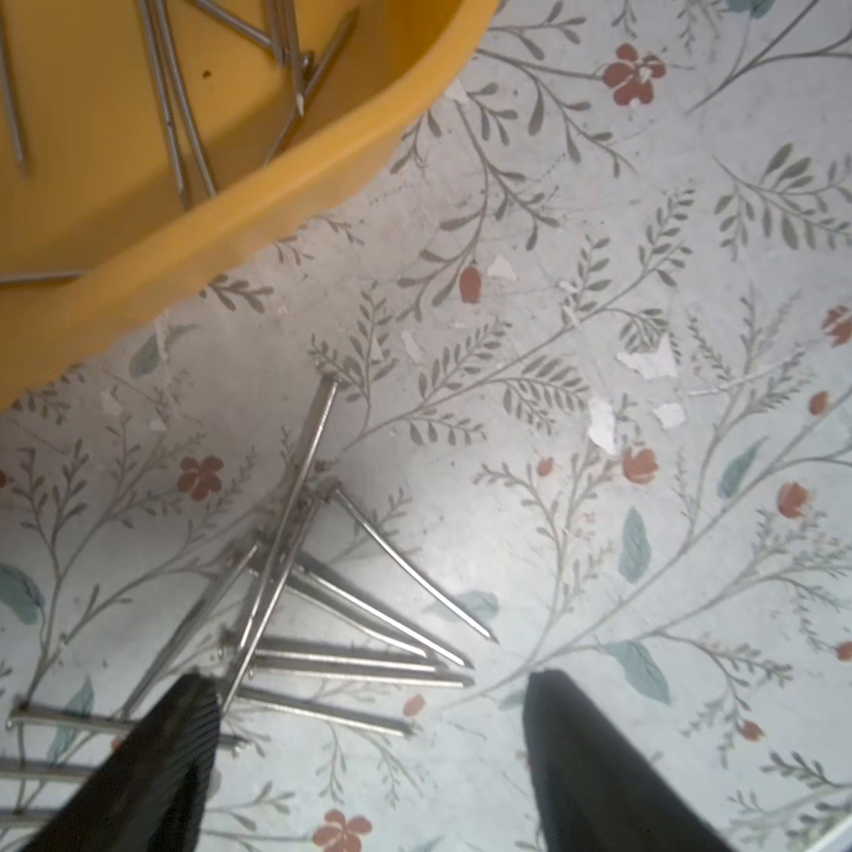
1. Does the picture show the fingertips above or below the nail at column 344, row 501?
below
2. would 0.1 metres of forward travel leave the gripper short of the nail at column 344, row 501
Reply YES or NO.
NO
